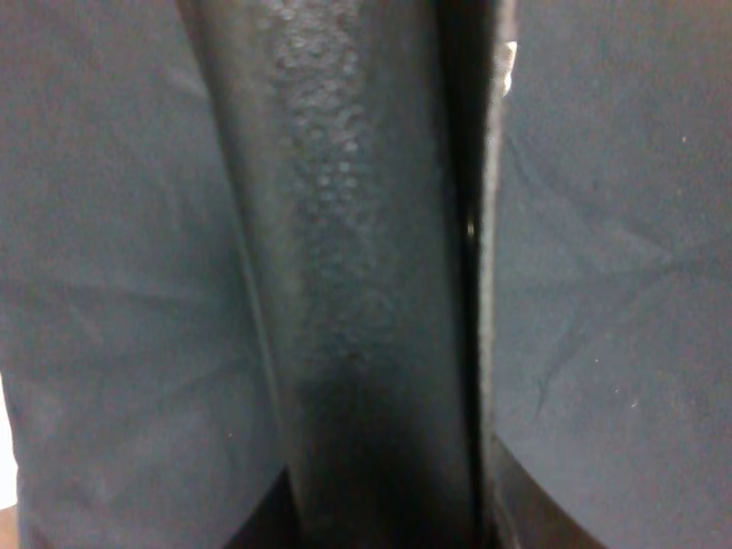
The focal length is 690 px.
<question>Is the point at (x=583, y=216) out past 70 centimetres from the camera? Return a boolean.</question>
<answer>false</answer>
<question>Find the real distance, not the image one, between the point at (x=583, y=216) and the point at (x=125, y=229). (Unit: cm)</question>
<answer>It comes to 20.5 centimetres.</answer>
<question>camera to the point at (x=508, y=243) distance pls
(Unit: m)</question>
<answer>Around 0.318 metres.</answer>
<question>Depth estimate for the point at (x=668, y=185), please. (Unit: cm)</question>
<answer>About 31.9 centimetres from the camera.</answer>
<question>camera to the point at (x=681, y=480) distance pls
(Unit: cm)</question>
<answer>The camera is 34.9 centimetres from the point at (x=681, y=480).</answer>
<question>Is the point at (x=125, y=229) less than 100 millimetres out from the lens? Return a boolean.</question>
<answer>false</answer>
